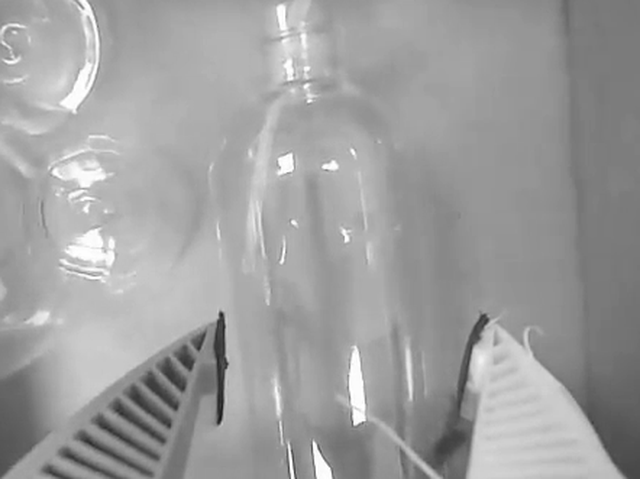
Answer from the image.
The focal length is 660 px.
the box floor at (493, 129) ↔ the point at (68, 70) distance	4 inches
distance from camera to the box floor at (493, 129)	6 inches
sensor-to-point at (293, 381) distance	6 inches
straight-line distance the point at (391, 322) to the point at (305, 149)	2 inches
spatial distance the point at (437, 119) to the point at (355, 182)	1 inch
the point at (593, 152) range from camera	6 inches
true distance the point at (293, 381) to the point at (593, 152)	3 inches
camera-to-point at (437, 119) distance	6 inches
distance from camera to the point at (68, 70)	6 inches
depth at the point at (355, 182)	6 inches
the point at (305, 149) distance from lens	6 inches
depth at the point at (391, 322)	6 inches
